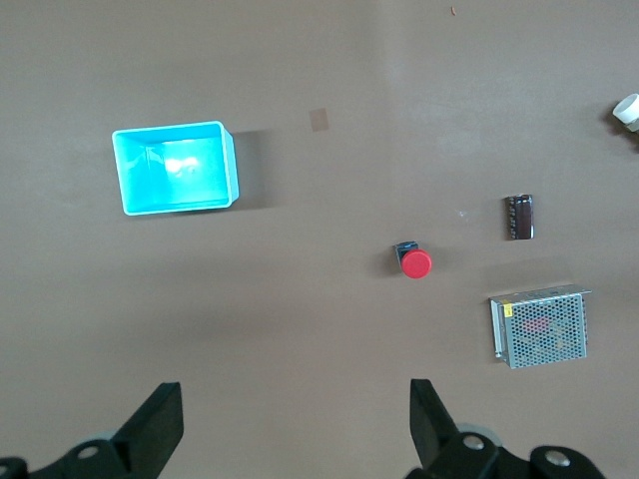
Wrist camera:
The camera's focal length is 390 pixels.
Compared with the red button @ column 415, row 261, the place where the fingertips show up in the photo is lower.
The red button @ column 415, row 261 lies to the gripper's right.
